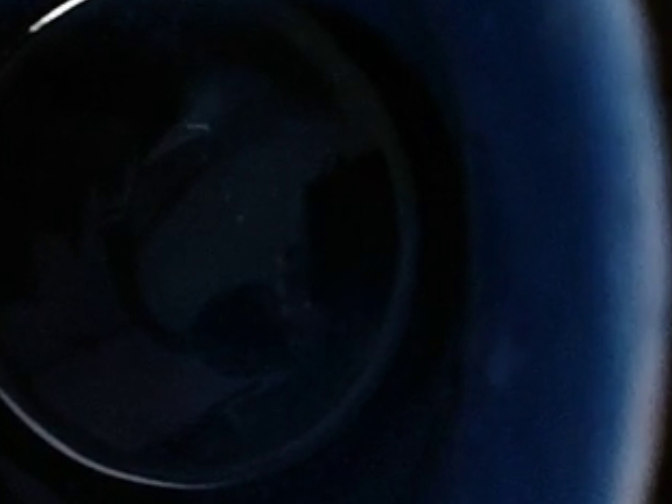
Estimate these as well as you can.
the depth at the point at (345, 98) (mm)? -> ~97mm.
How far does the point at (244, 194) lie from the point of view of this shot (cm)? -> ~10.0cm.
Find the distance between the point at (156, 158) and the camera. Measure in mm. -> ~101mm.
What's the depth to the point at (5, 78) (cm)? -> ~10.2cm.
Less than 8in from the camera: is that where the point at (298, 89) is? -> Yep.
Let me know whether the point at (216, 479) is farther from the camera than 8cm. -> Yep.
